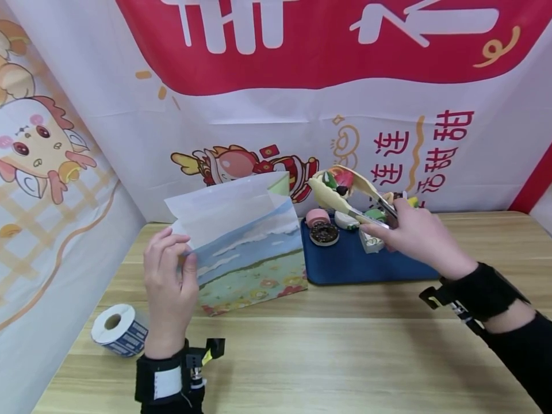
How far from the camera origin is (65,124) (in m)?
0.576

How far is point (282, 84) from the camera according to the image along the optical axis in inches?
19.37

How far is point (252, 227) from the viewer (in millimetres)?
398

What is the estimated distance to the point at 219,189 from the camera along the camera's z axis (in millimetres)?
458

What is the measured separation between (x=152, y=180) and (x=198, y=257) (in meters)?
0.425

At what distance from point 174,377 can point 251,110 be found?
18.69 inches

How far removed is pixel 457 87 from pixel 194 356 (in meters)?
0.629

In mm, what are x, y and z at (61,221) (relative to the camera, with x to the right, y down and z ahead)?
(-419, 32, 542)

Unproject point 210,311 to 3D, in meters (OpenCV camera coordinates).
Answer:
(-0.129, 0.228, 0.544)

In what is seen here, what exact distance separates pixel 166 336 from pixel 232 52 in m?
0.481

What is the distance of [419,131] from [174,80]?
0.480 m

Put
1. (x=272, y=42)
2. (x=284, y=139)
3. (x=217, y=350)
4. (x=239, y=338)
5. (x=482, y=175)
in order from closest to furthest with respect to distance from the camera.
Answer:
(x=217, y=350) → (x=272, y=42) → (x=239, y=338) → (x=284, y=139) → (x=482, y=175)

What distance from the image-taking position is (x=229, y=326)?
0.535m

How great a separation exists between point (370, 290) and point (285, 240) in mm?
241

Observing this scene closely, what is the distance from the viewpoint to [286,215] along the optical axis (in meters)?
0.411

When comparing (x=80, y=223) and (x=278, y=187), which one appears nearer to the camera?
(x=278, y=187)

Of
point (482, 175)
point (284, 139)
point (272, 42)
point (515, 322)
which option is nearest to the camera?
point (515, 322)

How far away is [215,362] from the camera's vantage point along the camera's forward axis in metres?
0.488

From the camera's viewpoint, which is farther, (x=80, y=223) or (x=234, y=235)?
(x=80, y=223)

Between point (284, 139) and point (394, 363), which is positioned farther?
point (284, 139)

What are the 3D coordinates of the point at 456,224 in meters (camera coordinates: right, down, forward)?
(0.447, 0.049, 0.681)

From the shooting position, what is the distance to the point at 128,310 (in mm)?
490

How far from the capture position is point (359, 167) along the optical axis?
0.658 meters
